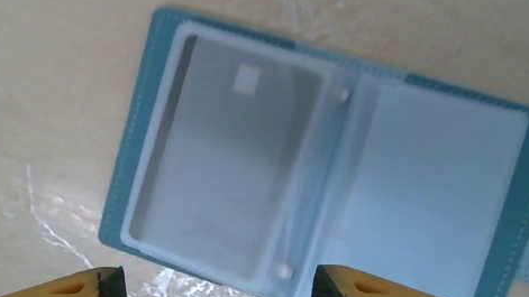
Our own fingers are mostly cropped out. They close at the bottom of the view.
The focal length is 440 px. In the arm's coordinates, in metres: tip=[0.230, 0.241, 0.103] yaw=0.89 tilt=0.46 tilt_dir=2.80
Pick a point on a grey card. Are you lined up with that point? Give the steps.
Grey card: pixel (219, 152)
Where the gripper would land: (254, 205)
Offset right in the picture ≈ -0.014 m
Offset up in the picture ≈ 0.020 m
Picture right, in the arm's axes = (cos(yaw), sin(yaw)) = (cos(0.89), sin(0.89)) = (0.629, 0.777)
Picture up, in the arm's axes = (-sin(yaw), cos(yaw)) = (-0.777, 0.629)
Move = offset right × picture right + offset up × picture up = -0.014 × (0.629, 0.777) + 0.020 × (-0.777, 0.629) = (-0.024, 0.002) m
New position = tip + move = (0.230, 0.241) + (-0.024, 0.002) = (0.206, 0.243) m
Distance to move = √((-0.024)² + 0.002²) = 0.024 m
Lined up (within 0.02 m)? 0.024 ≥ 0.02, so no
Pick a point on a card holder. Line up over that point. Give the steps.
Card holder: pixel (421, 164)
Where the gripper would land: (254, 205)
Offset right in the picture ≈ 0.062 m
Offset up in the picture ≈ 0.018 m
Picture right, in the arm's axes = (cos(yaw), sin(yaw)) = (cos(0.89), sin(0.89)) = (0.629, 0.777)
Picture up, in the arm's axes = (-sin(yaw), cos(yaw)) = (-0.777, 0.629)
Move = offset right × picture right + offset up × picture up = 0.062 × (0.629, 0.777) + 0.018 × (-0.777, 0.629) = (0.025, 0.059) m
New position = tip + move = (0.230, 0.241) + (0.025, 0.059) = (0.255, 0.300) m
Distance to move = √(0.025² + 0.059²) = 0.064 m
Lined up before the move (within 0.02 m)? 0.064 ≥ 0.02, so no
